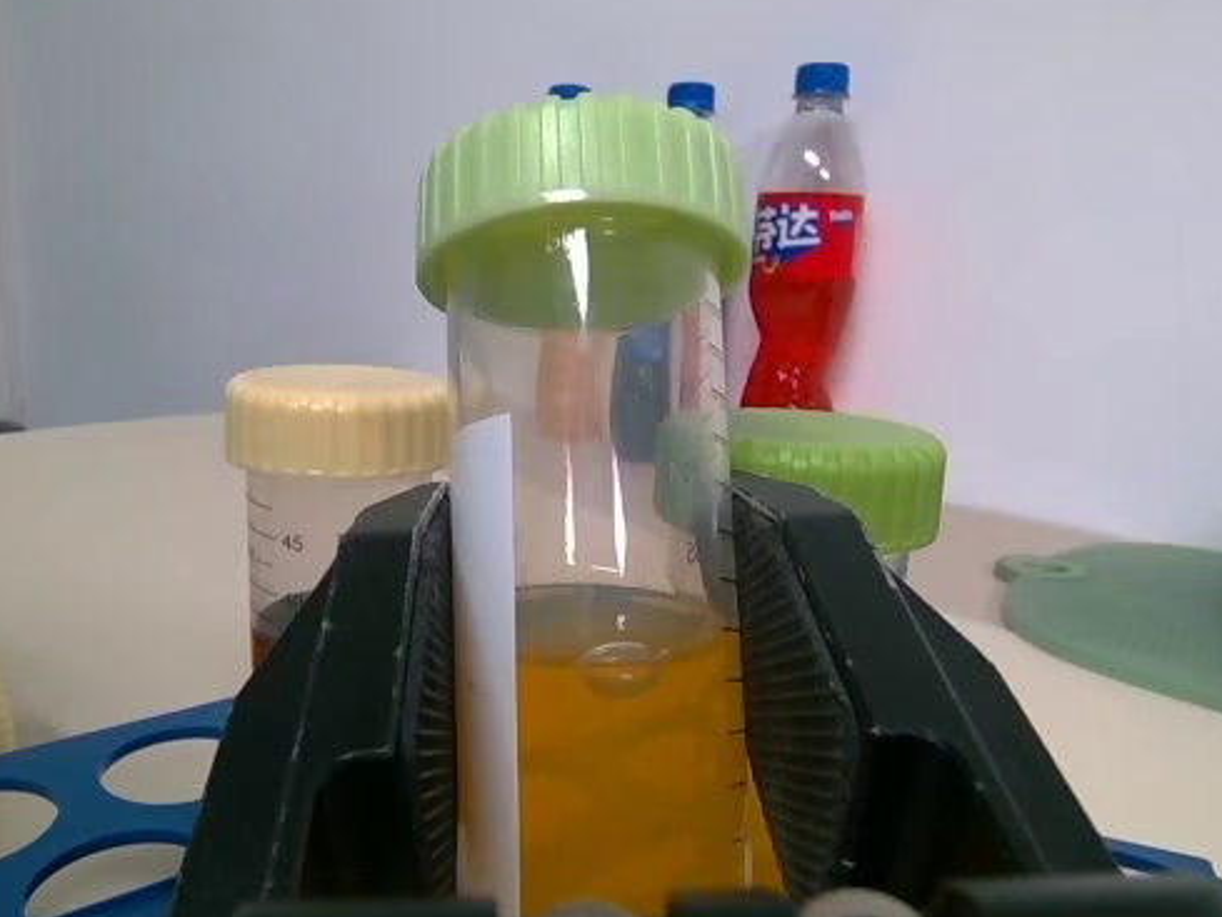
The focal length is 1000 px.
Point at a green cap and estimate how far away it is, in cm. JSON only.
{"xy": [588, 158], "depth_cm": 8.3}
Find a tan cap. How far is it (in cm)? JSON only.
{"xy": [343, 421], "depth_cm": 15.0}
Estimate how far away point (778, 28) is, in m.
0.62
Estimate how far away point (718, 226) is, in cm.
8.7
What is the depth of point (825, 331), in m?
0.61
